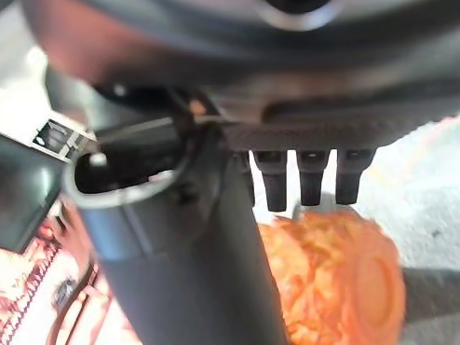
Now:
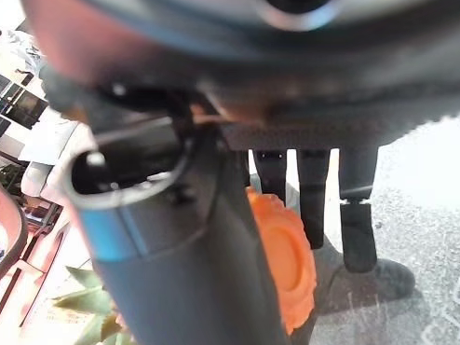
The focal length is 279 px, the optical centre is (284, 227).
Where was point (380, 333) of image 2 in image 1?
out of view
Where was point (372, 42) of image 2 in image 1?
on the gripper
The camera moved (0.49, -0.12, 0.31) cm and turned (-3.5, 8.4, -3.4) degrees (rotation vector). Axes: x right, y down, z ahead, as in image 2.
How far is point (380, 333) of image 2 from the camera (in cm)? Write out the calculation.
Same point in image 1: out of view, so can't triangulate
Depth ~ 12.5 cm
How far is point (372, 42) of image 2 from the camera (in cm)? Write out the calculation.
Same point in image 1: it moves with the camera, so can't triangulate
Depth ~ 4.3 cm
